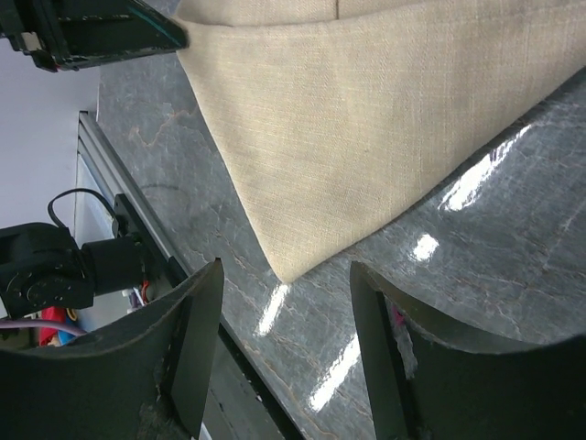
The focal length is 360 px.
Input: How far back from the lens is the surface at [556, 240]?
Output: around 13.8cm
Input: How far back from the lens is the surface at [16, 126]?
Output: around 54.9cm
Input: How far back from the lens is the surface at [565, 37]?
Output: around 12.8cm
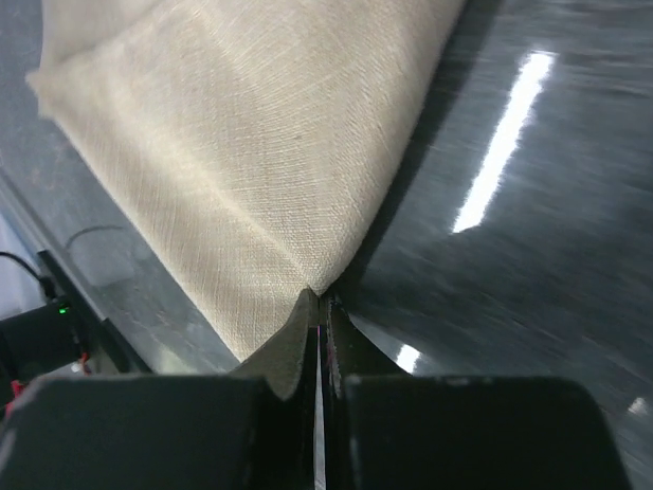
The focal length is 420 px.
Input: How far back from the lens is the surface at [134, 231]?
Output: around 26.5cm
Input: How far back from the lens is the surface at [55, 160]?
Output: around 33.9cm
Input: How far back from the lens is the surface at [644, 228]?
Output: around 8.3cm
